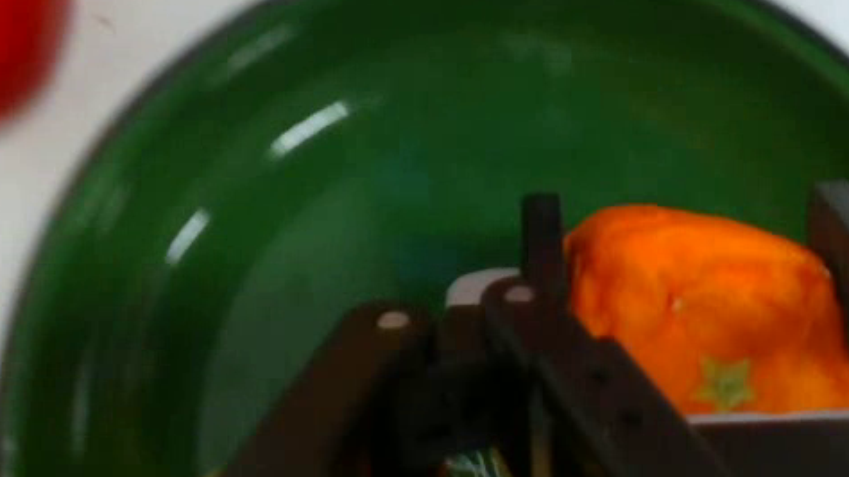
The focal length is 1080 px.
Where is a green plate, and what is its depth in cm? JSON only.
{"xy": [341, 155], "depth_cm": 25.4}
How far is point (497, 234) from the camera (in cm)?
25.4
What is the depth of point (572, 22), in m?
0.25
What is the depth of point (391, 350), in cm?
13.2
